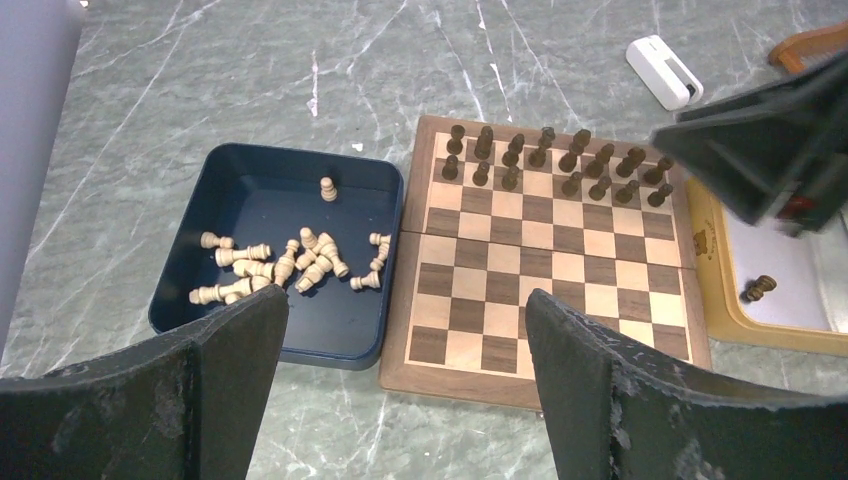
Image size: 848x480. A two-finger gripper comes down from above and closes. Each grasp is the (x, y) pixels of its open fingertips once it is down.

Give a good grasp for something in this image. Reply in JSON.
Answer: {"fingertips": [[731, 268], [778, 312]]}

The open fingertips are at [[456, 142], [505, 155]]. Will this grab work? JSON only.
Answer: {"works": false, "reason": "blocked"}

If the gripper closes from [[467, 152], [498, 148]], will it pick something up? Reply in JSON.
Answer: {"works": true}

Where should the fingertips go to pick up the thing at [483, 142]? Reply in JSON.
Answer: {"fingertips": [[476, 127], [487, 170]]}

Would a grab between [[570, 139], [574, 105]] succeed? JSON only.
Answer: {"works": false, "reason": "misses"}

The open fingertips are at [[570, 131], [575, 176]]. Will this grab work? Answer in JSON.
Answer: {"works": true}

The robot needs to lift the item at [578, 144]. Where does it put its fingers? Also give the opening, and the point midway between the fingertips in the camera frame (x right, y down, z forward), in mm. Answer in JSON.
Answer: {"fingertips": [[560, 131], [586, 175]], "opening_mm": 56, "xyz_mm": [151, -90, 432]}

